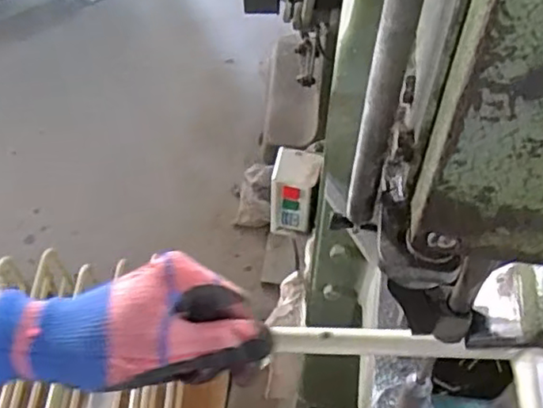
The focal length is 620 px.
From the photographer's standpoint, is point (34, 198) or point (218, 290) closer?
point (218, 290)

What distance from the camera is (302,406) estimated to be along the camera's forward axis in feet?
3.730

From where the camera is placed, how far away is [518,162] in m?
0.161

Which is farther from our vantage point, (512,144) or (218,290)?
(218,290)

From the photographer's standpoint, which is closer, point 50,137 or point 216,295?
point 216,295

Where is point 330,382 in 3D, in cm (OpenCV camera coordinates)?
(10.6, 31.8, 112.0)

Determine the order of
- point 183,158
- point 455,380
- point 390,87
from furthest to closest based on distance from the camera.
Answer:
point 183,158
point 455,380
point 390,87

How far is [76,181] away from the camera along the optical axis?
6.732 feet

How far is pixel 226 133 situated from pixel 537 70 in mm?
1755

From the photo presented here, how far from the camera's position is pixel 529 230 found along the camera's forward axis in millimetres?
182

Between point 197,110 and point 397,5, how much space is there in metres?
1.934

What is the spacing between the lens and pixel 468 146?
0.160 metres

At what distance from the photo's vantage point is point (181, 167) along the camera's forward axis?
1.957 m

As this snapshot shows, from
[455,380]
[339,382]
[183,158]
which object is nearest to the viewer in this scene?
[455,380]

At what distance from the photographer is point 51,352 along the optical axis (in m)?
0.311

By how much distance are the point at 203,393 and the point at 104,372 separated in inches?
40.14

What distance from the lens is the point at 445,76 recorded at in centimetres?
17.0

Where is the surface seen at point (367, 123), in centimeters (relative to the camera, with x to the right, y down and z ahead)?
(3.3, -2.7, 21.2)

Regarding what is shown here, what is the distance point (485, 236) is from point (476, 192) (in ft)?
0.070

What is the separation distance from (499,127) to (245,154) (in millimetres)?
1694

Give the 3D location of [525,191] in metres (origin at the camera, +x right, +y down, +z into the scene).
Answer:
(0.070, -0.004, 0.170)

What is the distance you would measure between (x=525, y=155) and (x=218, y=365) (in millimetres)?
211

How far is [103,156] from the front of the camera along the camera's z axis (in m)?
2.049
